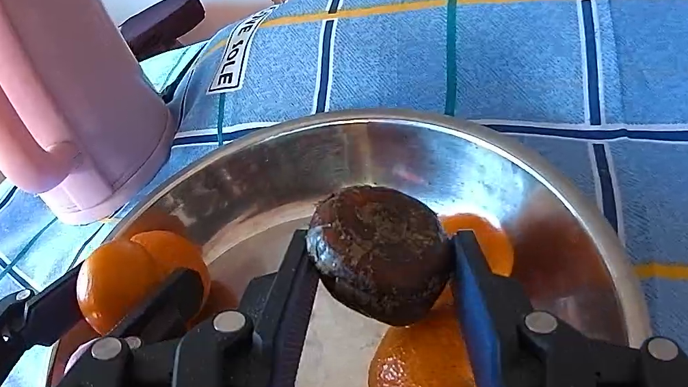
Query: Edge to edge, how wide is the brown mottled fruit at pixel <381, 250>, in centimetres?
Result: 4 cm
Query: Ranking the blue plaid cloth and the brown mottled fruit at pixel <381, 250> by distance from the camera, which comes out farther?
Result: The blue plaid cloth
